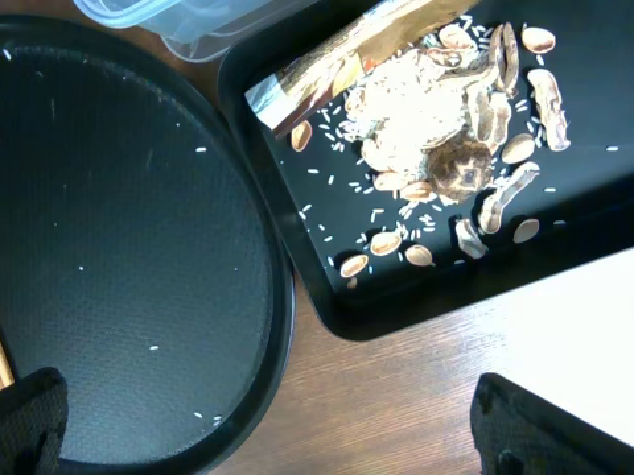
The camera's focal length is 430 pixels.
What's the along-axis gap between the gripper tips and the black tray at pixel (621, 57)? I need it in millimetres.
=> 188 millimeters
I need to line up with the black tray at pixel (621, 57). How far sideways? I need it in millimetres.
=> Right by 197 millimeters
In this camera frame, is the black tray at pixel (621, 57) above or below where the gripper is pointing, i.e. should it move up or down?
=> Up
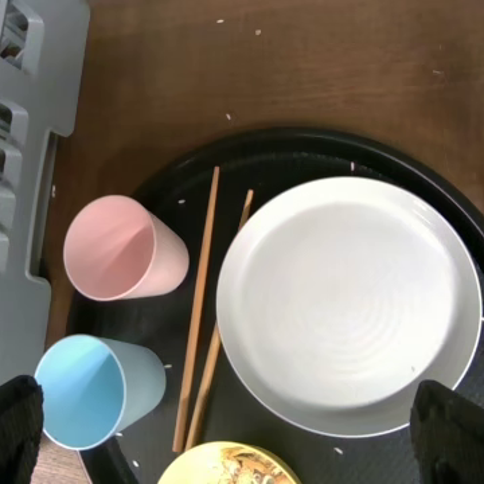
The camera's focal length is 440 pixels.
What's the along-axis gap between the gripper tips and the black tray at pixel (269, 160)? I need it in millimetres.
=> 300 millimeters
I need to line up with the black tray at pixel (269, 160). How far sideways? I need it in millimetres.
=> Right by 37 millimeters
